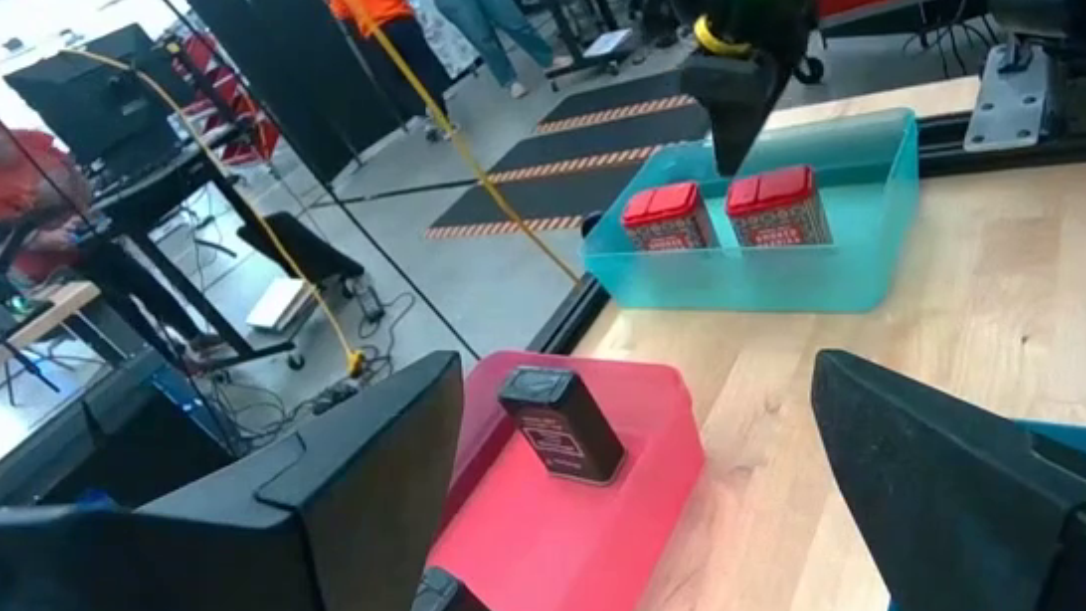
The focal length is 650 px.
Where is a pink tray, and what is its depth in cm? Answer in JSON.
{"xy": [553, 542], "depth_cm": 41.7}
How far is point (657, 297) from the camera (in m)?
0.564
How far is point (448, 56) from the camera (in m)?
6.167
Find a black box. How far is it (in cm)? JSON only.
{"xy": [543, 397], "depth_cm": 40.9}
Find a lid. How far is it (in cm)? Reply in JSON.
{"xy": [778, 188], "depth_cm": 48.7}
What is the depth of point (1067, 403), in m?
0.341
